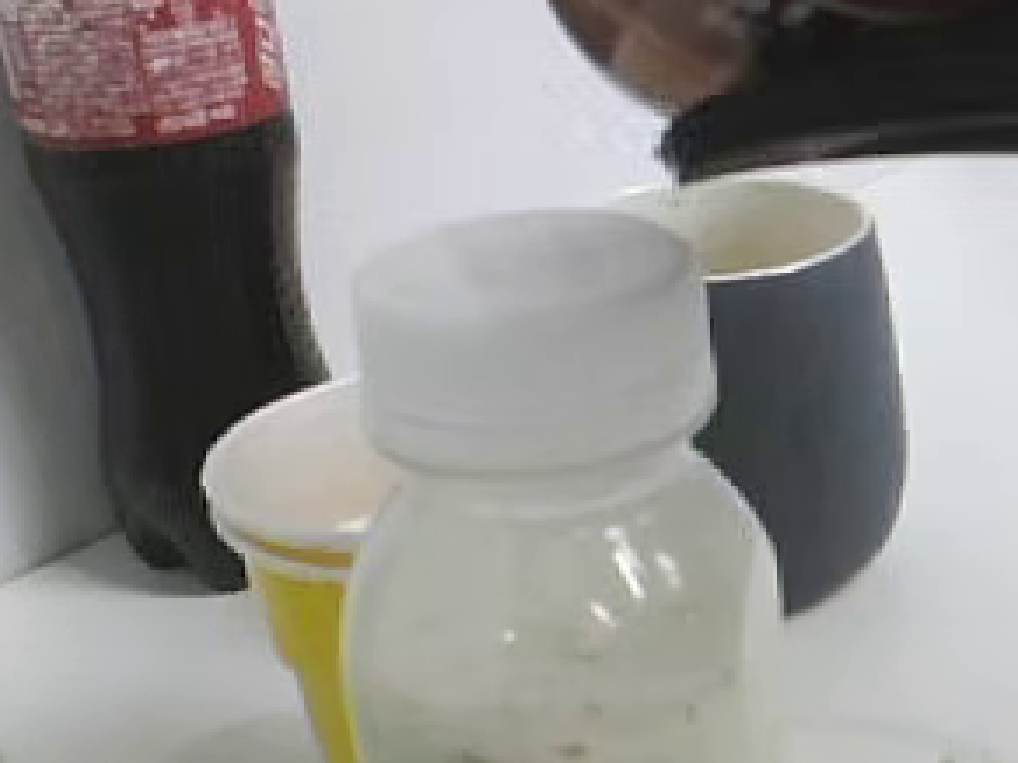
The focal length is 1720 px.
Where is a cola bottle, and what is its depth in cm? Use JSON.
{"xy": [169, 166], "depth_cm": 39.3}
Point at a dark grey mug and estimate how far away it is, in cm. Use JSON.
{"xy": [792, 379], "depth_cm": 37.8}
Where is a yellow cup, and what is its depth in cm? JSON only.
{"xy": [313, 621], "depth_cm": 28.9}
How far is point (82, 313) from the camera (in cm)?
45.2
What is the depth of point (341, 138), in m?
0.512
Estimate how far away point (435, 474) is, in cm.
17.9
